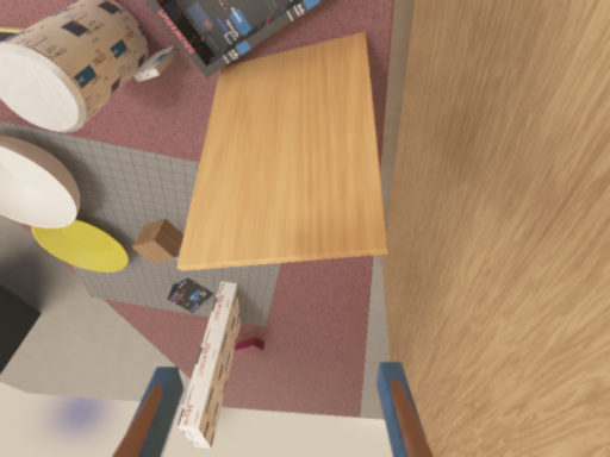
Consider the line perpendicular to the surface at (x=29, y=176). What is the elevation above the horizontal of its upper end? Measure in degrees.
90
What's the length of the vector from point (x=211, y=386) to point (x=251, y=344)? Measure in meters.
0.29
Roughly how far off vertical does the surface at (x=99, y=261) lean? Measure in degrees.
57
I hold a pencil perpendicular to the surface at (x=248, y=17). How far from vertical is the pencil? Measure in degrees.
0
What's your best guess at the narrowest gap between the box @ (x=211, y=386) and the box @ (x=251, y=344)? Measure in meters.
0.07
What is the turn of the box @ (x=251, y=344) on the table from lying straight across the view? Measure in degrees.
40
